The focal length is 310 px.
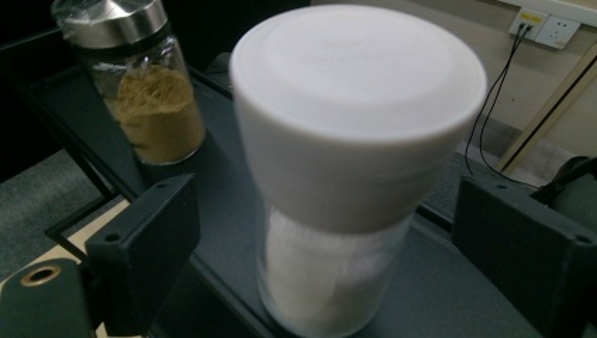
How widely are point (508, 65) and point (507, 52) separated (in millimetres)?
62

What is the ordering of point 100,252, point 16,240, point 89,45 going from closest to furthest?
point 100,252
point 89,45
point 16,240

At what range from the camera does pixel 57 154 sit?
1.443 meters

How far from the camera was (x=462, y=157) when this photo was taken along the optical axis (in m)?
1.654

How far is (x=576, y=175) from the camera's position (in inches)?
35.22

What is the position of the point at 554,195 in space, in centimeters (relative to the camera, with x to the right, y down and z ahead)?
(79.8, 8.2, 94.6)

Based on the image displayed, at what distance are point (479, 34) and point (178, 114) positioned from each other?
155.0 centimetres

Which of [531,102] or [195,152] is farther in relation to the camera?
[531,102]

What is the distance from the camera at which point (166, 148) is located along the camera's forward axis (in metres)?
0.271

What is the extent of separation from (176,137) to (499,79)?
1.646m

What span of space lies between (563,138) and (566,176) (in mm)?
769

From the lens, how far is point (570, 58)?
126.8 cm

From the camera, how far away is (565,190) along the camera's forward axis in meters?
0.915

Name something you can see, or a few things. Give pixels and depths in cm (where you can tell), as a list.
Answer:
- white jar (151, 106): 24.6 cm
- wide white lid (356, 90)

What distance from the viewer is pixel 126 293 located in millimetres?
65

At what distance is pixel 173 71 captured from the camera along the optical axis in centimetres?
25.1

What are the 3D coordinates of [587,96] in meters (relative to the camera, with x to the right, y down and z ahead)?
(1.242, -0.310, 1.305)
